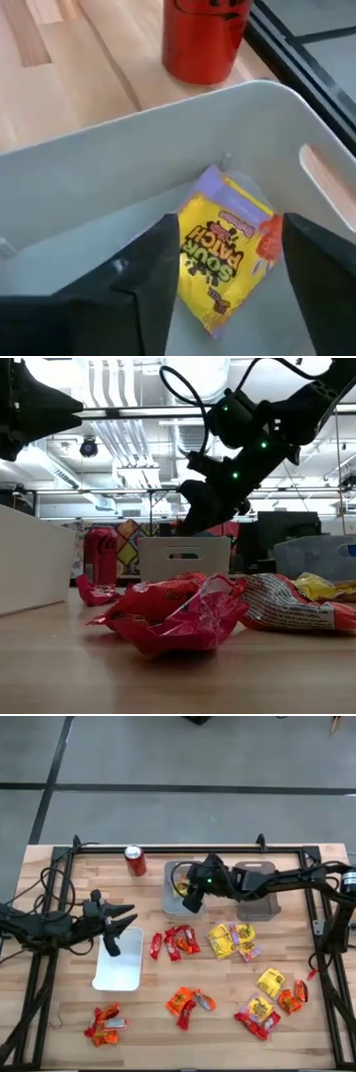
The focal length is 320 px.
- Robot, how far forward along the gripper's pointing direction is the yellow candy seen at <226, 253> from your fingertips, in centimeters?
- ~7.1 centimetres
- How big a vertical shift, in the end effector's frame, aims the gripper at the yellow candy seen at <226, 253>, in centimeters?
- 5.7 centimetres down
